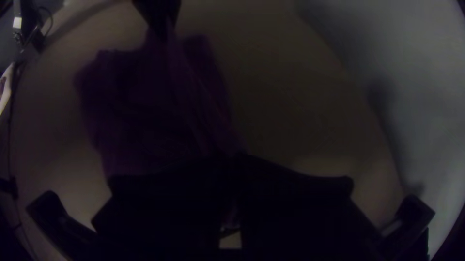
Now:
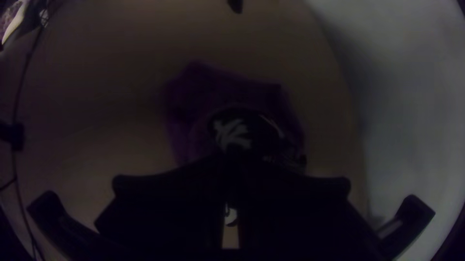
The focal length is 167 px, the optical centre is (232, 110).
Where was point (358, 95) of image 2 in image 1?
[344, 45]
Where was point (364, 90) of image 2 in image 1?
[348, 36]
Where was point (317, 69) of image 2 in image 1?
[269, 29]
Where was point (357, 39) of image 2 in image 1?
out of view
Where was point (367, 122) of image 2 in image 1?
[367, 72]
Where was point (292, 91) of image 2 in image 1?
[230, 64]
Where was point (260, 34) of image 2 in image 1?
[181, 19]
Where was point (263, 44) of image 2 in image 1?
[184, 28]
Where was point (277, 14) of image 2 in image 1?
out of view
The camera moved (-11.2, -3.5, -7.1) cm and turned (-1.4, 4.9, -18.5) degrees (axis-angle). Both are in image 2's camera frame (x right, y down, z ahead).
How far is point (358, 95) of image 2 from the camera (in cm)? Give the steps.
Same point in image 1: (344, 45)
Lens distortion: too large to triangulate
Depth by eye: about 45.8 cm
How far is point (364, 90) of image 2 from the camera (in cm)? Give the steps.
Same point in image 1: (348, 36)
Lens distortion: too large to triangulate
Depth by eye: about 43.2 cm
